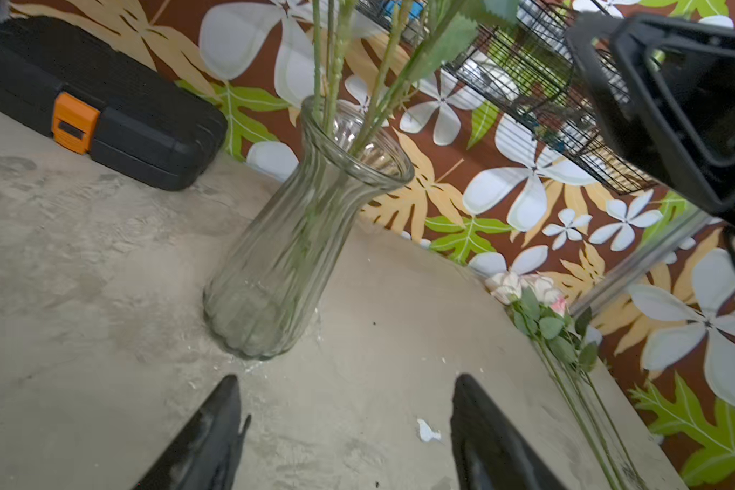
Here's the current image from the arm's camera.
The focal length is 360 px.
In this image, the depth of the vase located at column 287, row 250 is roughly 281 millimeters.
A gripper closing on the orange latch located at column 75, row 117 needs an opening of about 42 millimeters.
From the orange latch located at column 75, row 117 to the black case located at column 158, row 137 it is 78 millimeters.
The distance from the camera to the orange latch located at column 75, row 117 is 369 millimeters.
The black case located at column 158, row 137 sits 390 millimeters from the camera.
